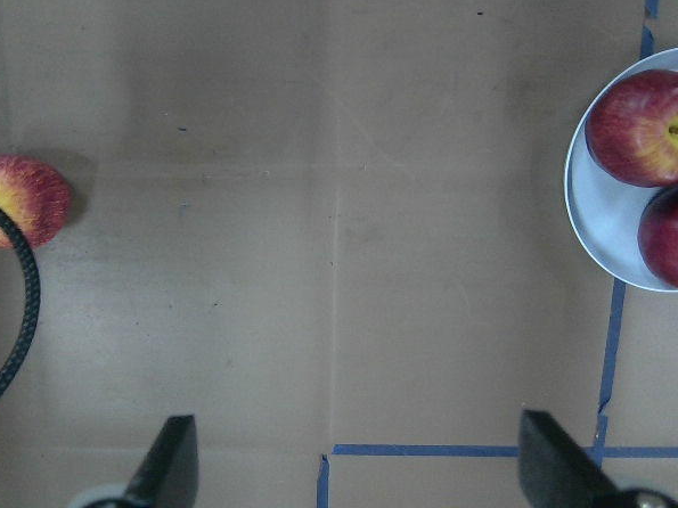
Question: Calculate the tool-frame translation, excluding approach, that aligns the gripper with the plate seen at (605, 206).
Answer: 21.4cm to the right, then 5.7cm up.

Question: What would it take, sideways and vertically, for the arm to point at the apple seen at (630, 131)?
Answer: 19.1cm to the right, then 10.8cm up.

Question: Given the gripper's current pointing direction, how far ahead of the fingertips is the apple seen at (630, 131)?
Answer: 19.0cm.

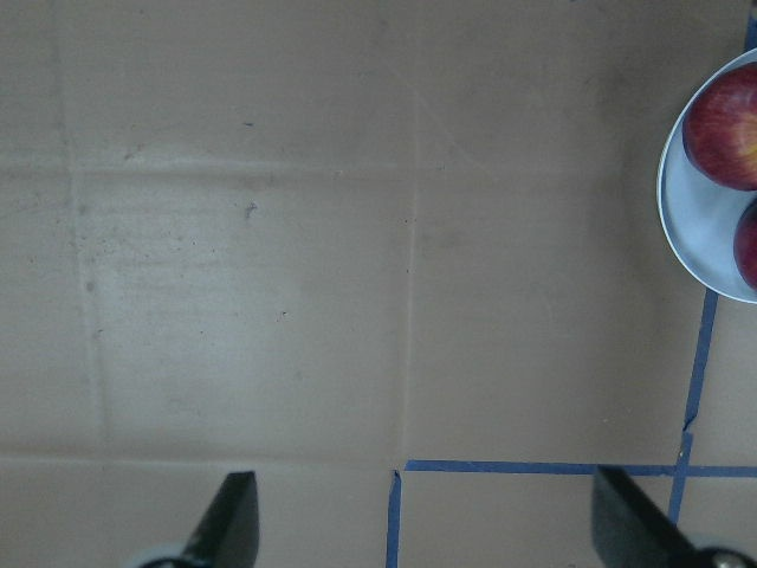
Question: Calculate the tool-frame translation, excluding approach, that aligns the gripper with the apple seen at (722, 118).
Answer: 19.5cm to the right, then 14.3cm up.

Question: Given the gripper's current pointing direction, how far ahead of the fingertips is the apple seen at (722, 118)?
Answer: 18.4cm.

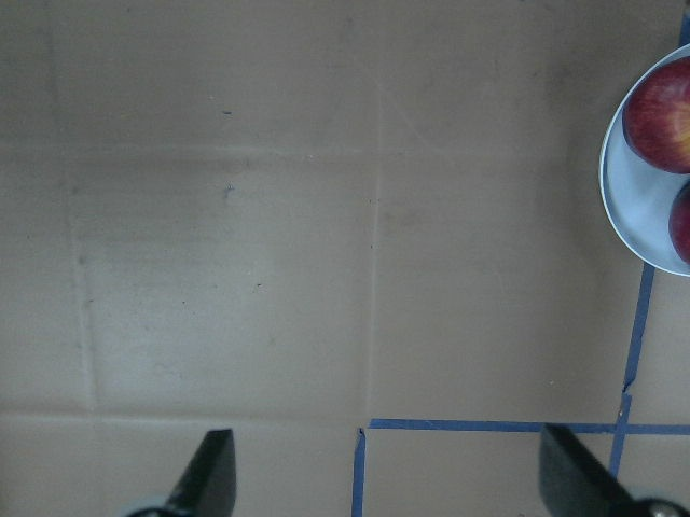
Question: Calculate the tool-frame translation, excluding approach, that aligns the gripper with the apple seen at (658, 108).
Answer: 19.5cm to the right, then 14.3cm up.

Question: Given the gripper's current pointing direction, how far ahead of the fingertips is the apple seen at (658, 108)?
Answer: 18.4cm.

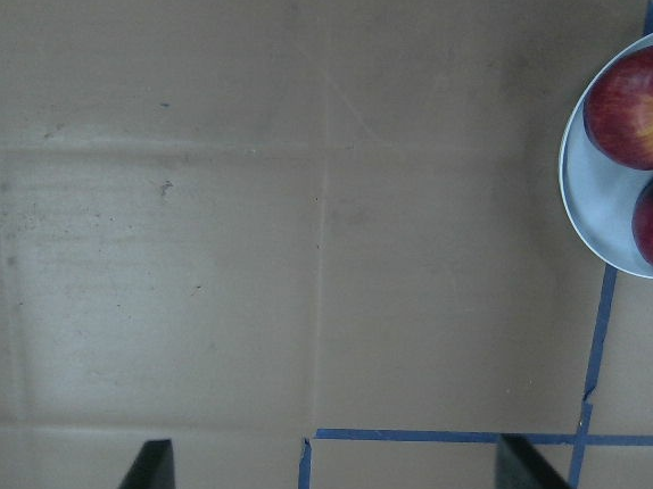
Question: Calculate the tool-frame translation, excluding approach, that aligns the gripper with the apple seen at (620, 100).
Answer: 19.4cm to the right, then 14.2cm up.

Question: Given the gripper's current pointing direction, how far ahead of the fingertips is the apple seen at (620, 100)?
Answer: 18.3cm.

